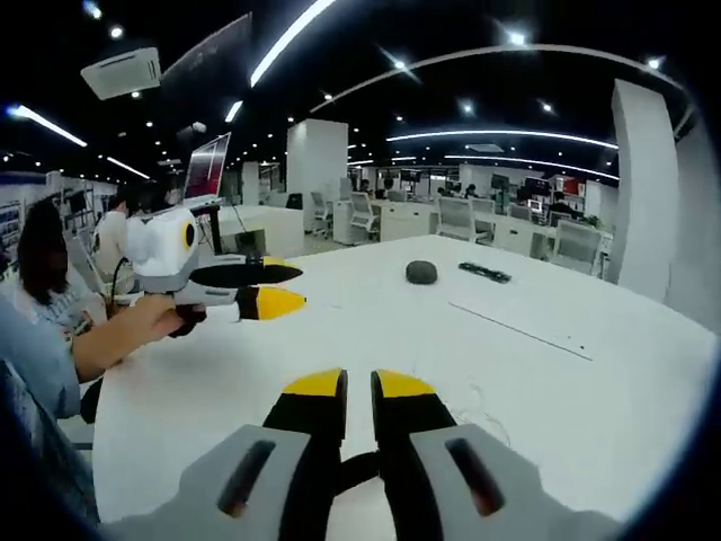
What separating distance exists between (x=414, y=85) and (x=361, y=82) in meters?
0.868

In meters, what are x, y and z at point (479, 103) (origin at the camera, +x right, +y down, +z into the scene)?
(2.099, -2.883, 3.016)

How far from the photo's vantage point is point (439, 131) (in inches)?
174.82

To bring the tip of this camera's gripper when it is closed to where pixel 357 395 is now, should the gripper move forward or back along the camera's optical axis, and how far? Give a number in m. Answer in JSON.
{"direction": "forward", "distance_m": 0.093}

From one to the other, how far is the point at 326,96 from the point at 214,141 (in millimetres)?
3658

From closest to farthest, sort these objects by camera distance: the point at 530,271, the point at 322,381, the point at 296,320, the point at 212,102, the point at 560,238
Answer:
the point at 322,381 < the point at 296,320 < the point at 530,271 < the point at 560,238 < the point at 212,102

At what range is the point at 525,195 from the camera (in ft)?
12.550

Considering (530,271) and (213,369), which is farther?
(530,271)

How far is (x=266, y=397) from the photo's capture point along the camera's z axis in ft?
0.680

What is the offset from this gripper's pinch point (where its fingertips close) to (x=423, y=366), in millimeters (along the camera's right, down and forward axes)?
(66, 63, 134)

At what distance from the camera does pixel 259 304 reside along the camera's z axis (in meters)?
0.204

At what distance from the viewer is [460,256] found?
2.440 feet

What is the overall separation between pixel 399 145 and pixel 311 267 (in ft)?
17.326

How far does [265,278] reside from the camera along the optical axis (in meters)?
0.270

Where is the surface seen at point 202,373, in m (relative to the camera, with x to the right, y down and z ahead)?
(-0.188, 0.127, 0.221)

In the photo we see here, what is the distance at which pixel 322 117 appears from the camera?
4.429 m

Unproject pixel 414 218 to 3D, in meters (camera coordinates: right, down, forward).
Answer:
(0.643, -0.589, 2.693)

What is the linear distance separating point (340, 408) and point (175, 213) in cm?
24.9

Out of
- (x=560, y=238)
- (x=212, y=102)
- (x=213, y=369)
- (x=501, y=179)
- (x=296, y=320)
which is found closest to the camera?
(x=213, y=369)

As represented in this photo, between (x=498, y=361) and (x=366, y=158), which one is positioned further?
(x=366, y=158)

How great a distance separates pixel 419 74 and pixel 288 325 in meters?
3.858

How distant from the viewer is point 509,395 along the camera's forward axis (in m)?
0.199

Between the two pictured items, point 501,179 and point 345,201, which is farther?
point 501,179

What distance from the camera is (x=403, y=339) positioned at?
0.317m

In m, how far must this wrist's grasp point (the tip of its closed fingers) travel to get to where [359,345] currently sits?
0.184

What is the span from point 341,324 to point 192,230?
0.811 ft

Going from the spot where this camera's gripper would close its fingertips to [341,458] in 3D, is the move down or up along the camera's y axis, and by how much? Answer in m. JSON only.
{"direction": "down", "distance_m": 0.100}
